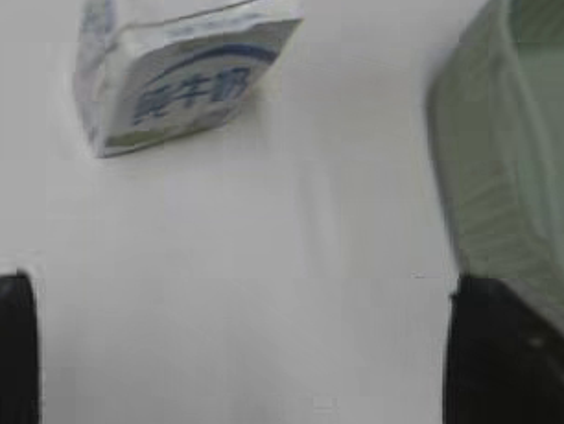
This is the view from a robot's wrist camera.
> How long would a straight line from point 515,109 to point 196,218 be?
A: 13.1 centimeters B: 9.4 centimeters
A
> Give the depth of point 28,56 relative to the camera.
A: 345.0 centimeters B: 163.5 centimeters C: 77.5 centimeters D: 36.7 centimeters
D
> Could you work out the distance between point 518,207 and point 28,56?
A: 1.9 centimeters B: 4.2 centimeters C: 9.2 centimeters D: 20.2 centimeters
D
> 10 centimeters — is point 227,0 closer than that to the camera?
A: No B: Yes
A
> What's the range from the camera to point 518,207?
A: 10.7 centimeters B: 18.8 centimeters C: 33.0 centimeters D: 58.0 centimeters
C
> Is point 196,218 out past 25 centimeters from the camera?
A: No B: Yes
B
